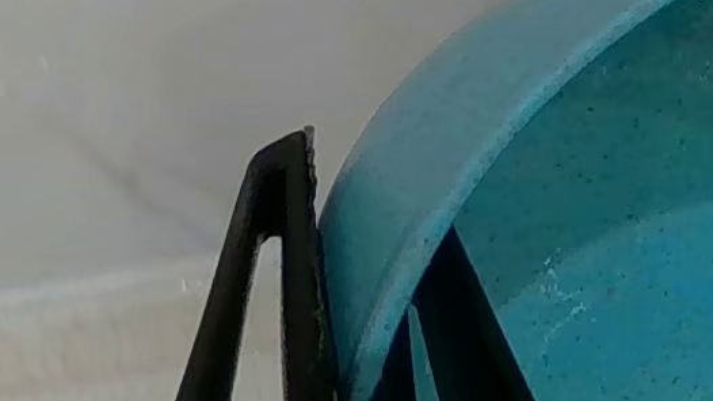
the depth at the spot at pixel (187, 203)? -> around 38.1 cm
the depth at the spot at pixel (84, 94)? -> around 34.4 cm
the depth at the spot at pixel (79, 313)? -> around 39.7 cm
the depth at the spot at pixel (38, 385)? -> around 40.9 cm
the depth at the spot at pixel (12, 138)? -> around 34.8 cm
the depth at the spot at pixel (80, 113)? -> around 34.8 cm
